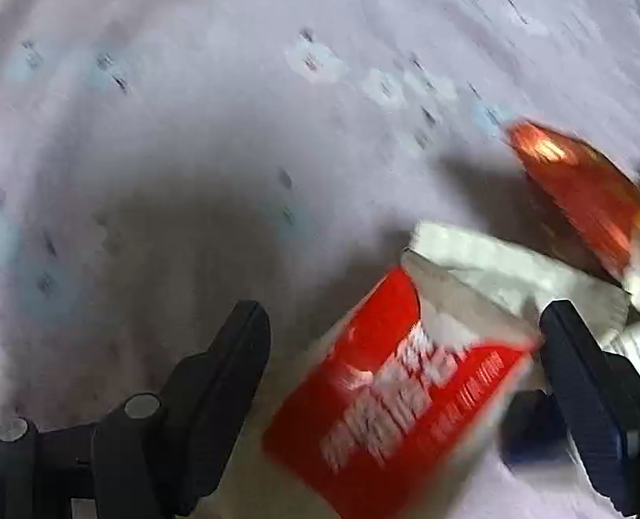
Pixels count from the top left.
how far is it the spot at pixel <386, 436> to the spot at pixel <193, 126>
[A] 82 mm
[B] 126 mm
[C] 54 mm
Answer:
[B] 126 mm
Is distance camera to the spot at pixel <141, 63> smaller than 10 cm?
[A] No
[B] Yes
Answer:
[A] No
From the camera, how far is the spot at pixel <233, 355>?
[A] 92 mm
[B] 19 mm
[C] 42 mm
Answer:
[A] 92 mm
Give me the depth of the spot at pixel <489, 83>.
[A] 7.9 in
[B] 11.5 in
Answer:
[A] 7.9 in
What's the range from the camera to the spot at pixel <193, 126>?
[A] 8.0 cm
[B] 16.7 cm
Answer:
[B] 16.7 cm
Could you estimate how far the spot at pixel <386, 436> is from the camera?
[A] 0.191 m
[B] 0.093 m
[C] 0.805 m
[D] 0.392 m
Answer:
[B] 0.093 m
